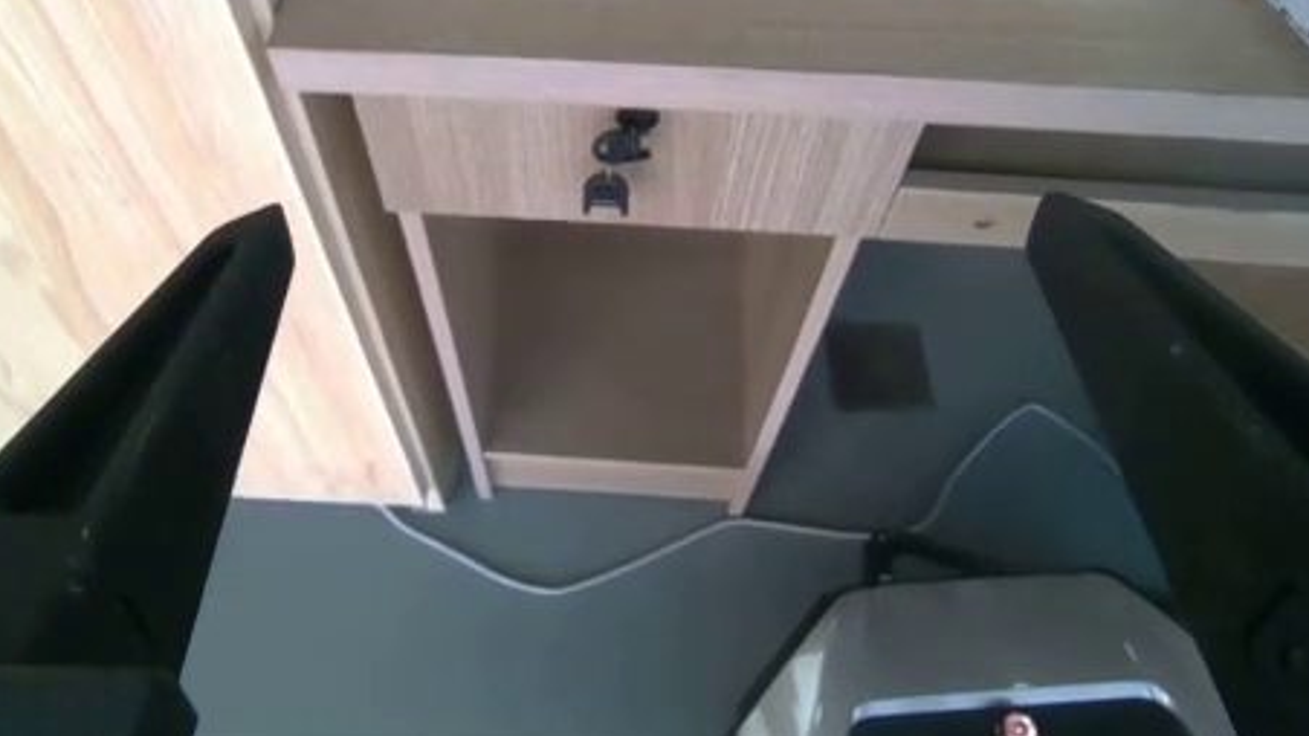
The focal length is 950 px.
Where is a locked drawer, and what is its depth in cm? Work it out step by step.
Pixel: (771, 172)
Edge pixels: (369, 152), (895, 179)
Apparent size = √((895 - 369)² + (179 - 152)²) = 527 px
Physical size ≈ 28.4 cm
Distance = focal length · physical size / apparent size = 950 · 28.4 / 527 = 51.2 cm
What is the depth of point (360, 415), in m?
0.79
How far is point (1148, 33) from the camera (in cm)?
44.4
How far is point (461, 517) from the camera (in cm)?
104.7
